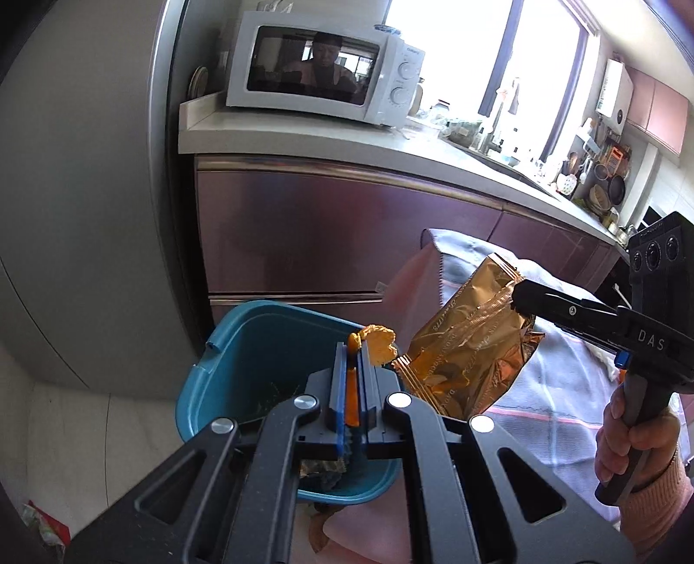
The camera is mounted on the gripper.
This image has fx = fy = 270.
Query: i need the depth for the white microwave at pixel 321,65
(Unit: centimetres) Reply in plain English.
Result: Seen from the camera, the white microwave at pixel 321,65 lies at a depth of 45.6 cm.
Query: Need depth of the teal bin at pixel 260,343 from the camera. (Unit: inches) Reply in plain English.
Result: The camera sees the teal bin at pixel 260,343 at a depth of 12.0 in.
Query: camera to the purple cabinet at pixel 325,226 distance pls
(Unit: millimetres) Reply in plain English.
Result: The purple cabinet at pixel 325,226 lies at roughly 528 mm from the camera.
